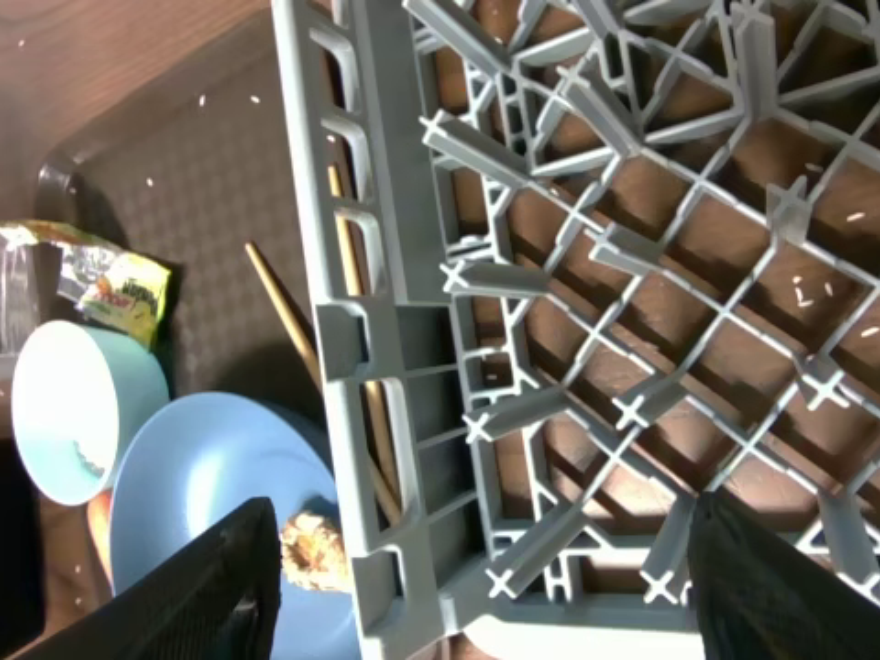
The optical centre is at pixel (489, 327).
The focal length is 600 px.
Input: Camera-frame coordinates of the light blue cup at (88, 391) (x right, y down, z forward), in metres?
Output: (-0.286, 0.046, 0.422)
